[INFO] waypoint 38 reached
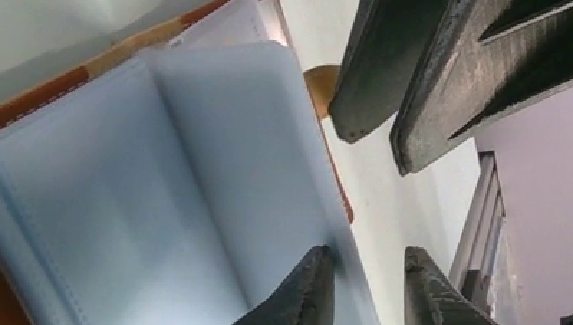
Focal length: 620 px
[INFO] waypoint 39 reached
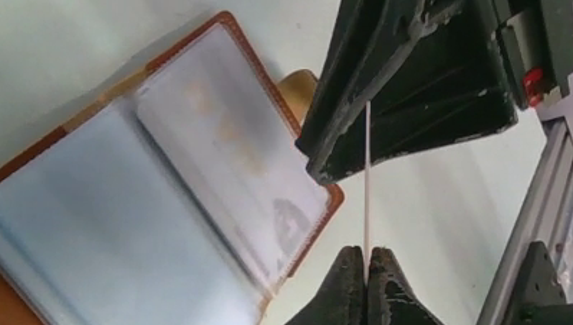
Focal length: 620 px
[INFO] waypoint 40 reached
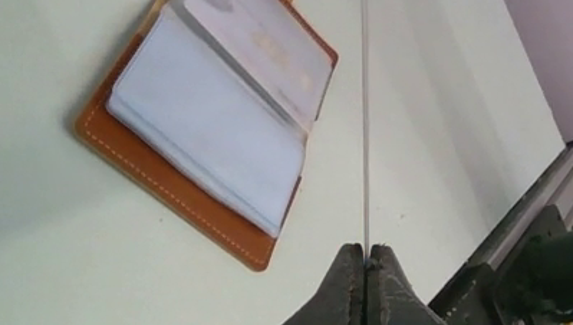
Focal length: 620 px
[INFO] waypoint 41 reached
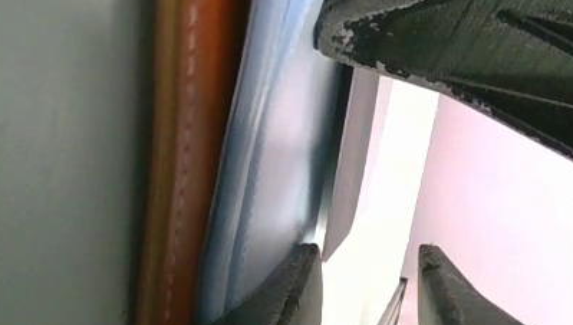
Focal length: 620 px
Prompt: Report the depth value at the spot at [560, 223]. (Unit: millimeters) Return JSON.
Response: {"estimate_mm": 641}

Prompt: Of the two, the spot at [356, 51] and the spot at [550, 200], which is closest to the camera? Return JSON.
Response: {"estimate": "spot at [356, 51]"}

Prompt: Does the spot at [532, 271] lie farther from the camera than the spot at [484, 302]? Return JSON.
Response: {"estimate": true}

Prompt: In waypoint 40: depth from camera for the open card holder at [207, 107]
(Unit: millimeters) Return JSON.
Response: {"estimate_mm": 284}

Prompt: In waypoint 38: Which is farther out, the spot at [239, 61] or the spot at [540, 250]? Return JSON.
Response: {"estimate": "spot at [540, 250]"}

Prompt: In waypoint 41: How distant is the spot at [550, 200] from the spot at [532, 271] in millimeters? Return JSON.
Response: {"estimate_mm": 82}

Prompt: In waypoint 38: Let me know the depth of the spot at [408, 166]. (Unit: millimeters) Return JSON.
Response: {"estimate_mm": 153}

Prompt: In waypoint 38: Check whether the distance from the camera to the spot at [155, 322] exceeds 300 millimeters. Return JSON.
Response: {"estimate": false}

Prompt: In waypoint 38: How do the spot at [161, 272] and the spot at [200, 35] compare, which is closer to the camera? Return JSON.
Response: {"estimate": "spot at [161, 272]"}

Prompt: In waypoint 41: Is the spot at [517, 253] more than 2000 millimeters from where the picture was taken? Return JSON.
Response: {"estimate": false}

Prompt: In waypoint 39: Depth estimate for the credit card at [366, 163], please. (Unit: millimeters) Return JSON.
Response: {"estimate_mm": 232}

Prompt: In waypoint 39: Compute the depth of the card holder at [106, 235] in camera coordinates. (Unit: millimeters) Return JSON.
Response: {"estimate_mm": 198}

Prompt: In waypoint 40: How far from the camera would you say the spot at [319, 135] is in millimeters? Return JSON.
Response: {"estimate_mm": 352}

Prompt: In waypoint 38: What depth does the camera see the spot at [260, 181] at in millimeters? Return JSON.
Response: {"estimate_mm": 151}

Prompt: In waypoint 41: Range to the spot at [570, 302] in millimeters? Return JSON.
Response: {"estimate_mm": 641}

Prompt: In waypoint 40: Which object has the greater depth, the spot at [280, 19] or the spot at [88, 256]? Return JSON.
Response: {"estimate": "spot at [280, 19]"}

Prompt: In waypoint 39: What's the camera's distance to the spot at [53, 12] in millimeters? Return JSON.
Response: {"estimate_mm": 216}

